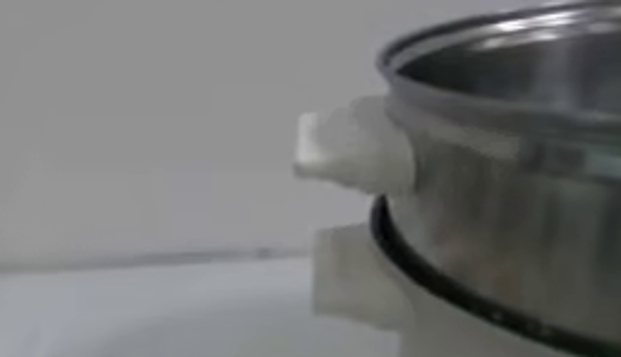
Which one is less deep in the scene, the spot at pixel x=183, y=176 or the spot at pixel x=509, y=240? Answer in a sentence.
In this photo, of the spot at pixel x=183, y=176 and the spot at pixel x=509, y=240, the one closer to the camera is the spot at pixel x=509, y=240.
What depth would a depth sensor at the camera report for the spot at pixel x=61, y=214? A rough figure will do. Answer in a sentence.
The image puts the spot at pixel x=61, y=214 at a depth of 69 cm.
distance camera the spot at pixel x=579, y=101
A rough figure will do. Answer in a sentence.
The spot at pixel x=579, y=101 has a depth from the camera of 45 cm.
distance the spot at pixel x=579, y=101 and the spot at pixel x=77, y=236
A rough figure will do. Answer in a sentence.
As the crow flies, the spot at pixel x=579, y=101 to the spot at pixel x=77, y=236 is 43 cm.
Range to the spot at pixel x=269, y=13? A rough figure will do. Answer in a sentence.
The range from the camera to the spot at pixel x=269, y=13 is 65 cm.
Estimate the extra distance from the camera to the spot at pixel x=77, y=236 compared with the spot at pixel x=567, y=233. A rough figure will do. Answer in a sentence.
Behind the spot at pixel x=567, y=233, at a greater camera distance, sits the spot at pixel x=77, y=236, by 44 cm.
Estimate how far the spot at pixel x=509, y=240 lies from the spot at pixel x=183, y=176 in the physical scene. A rough figure will do. Answer in a sentence.
The 3D distance between the spot at pixel x=183, y=176 and the spot at pixel x=509, y=240 comes to 45 cm.
Distance, the spot at pixel x=269, y=13 to the spot at pixel x=61, y=214? A rough figure will do. Answer in a sentence.
The vector from the spot at pixel x=269, y=13 to the spot at pixel x=61, y=214 has a length of 25 cm.
